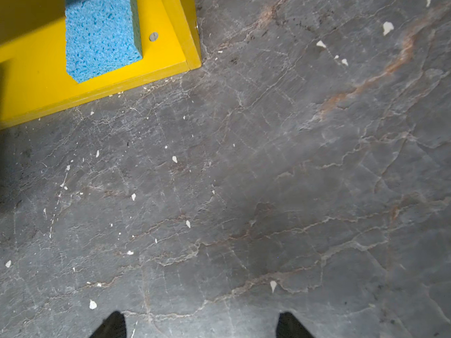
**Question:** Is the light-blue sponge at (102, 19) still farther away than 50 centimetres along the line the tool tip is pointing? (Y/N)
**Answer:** N

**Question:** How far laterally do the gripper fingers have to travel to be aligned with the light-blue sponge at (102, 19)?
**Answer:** 0.093 metres left

